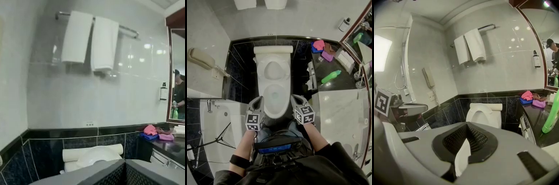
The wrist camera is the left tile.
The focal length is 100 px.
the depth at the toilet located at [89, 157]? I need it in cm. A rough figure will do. The distance from the camera to the toilet located at [89, 157] is 43 cm.
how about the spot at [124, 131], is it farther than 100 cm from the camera no
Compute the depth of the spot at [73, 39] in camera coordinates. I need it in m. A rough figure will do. Measured from the camera, the spot at [73, 39] is 0.57 m away.
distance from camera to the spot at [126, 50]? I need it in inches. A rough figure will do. The distance from the camera to the spot at [126, 50] is 29 in.
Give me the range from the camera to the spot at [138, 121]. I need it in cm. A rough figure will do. The range from the camera to the spot at [138, 121] is 73 cm.
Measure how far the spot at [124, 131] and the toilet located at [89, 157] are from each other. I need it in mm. The distance separating the spot at [124, 131] and the toilet located at [89, 157] is roughly 373 mm.
